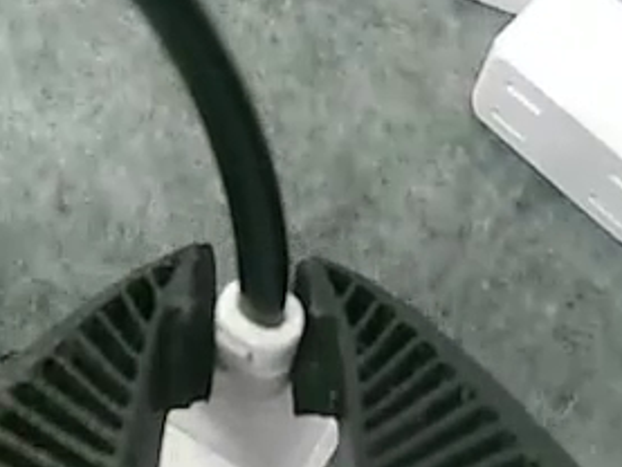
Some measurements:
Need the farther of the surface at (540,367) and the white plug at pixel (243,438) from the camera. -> surface at (540,367)
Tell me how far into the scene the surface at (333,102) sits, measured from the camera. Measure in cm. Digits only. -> 18.7
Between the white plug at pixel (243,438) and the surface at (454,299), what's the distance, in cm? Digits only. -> 5.5
